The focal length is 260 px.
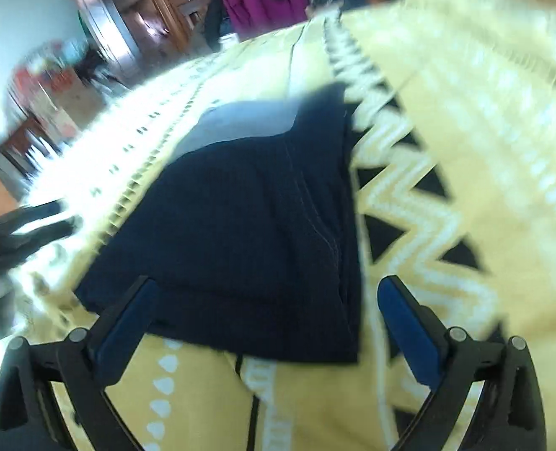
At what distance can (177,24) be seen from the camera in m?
1.44

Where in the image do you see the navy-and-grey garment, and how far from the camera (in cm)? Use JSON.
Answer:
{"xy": [253, 228], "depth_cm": 18.9}

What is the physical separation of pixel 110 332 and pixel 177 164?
0.24 meters

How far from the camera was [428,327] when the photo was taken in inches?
2.81

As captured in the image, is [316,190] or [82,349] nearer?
[82,349]

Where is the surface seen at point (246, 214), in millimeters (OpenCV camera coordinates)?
(-24, -9, 199)

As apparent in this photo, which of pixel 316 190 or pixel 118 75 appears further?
pixel 118 75

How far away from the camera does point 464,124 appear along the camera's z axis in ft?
0.73

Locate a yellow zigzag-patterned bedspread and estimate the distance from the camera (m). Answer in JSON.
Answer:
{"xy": [459, 178], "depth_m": 0.188}

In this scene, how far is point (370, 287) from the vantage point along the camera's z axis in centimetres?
16.1

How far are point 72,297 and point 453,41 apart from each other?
787 millimetres

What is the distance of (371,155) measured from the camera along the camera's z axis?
0.24m

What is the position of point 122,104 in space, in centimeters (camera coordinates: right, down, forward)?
(-72.5, -56.6, 96.4)

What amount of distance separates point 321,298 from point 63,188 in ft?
2.43

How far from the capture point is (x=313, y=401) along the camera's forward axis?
0.411 ft

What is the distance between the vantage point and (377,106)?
293mm

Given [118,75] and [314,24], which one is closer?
[314,24]

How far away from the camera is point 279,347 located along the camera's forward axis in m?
0.14

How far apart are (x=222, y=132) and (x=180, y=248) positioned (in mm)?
189
